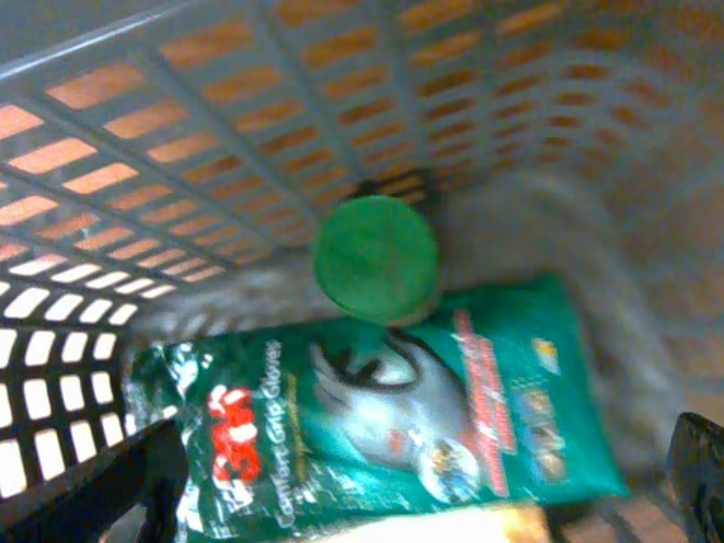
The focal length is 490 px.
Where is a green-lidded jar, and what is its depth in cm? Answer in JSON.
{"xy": [377, 254], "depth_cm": 25.7}
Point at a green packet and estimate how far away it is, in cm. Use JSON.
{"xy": [355, 421], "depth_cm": 29.8}
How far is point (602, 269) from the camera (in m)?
0.330
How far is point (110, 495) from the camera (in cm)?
7.2
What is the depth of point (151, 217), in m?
0.237
